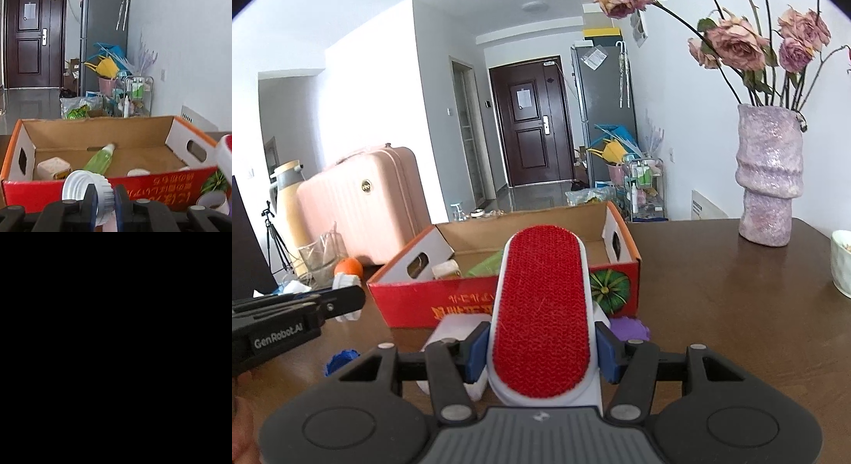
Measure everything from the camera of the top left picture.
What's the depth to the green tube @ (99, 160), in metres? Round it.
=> 0.41 metres
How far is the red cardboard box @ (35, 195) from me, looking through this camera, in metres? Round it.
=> 0.27 metres
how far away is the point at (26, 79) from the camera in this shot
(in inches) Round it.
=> 179 inches
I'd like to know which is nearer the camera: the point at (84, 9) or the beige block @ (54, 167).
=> The beige block @ (54, 167)
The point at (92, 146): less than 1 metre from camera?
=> Yes
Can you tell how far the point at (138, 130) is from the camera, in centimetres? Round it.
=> 53 centimetres
